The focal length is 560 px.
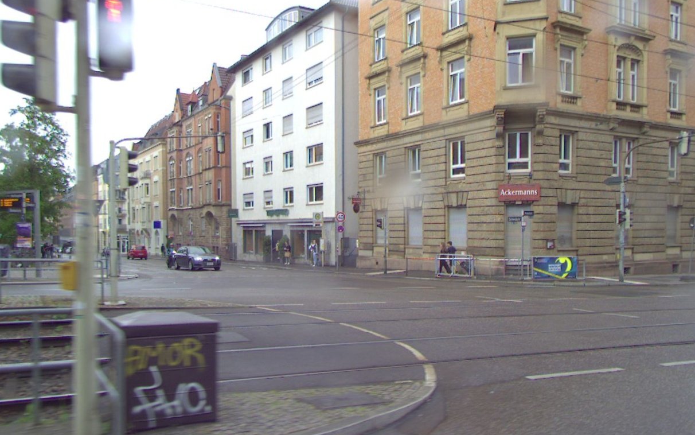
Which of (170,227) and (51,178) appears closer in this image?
(51,178)

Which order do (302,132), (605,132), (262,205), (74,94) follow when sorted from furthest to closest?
(262,205)
(302,132)
(605,132)
(74,94)

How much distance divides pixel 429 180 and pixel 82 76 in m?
28.1

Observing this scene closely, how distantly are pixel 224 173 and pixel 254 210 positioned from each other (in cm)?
819

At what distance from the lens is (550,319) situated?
1162 centimetres

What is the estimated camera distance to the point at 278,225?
4607 centimetres

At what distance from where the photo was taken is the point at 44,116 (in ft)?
12.1

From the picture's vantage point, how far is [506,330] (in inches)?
402

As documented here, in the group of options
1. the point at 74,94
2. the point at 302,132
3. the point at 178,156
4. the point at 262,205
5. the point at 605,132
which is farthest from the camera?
the point at 178,156

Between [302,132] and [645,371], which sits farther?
[302,132]

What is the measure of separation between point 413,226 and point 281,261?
48.1 feet

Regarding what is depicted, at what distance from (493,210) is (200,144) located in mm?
42183

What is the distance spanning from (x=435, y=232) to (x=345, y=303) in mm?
18598

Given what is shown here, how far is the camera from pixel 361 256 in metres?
36.3

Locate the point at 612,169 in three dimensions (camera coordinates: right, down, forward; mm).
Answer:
(13569, -2356, 30926)

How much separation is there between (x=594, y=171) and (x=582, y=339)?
21.7m

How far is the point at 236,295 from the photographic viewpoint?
46.8 ft

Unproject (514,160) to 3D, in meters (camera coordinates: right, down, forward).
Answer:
(7.84, -2.56, 27.96)

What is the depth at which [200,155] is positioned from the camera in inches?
2448

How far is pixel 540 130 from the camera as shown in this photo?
89.0 feet

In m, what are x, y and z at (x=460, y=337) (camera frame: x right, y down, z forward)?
(1.82, 1.89, 9.43)

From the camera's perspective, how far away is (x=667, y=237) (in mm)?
33673

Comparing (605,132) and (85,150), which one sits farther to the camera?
(605,132)
